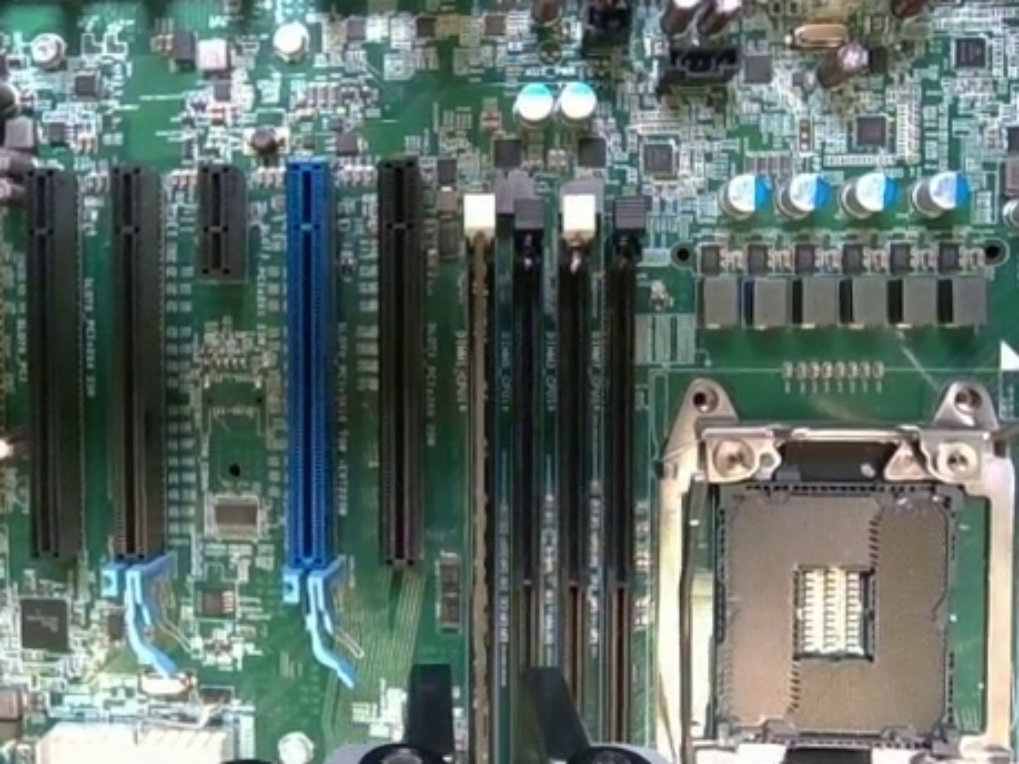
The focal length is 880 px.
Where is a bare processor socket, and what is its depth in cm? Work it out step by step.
Pixel: (829, 598)
Edges: (658, 615), (1013, 615)
Span in the image = 1013 − 658 = 355 px
True span ≈ 7.7 cm
Distance = focal length × true span / span in the image = 880 × 7.7 / 355 = 19.1 cm
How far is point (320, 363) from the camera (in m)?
0.197
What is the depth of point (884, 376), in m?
0.192
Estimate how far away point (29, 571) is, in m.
0.210
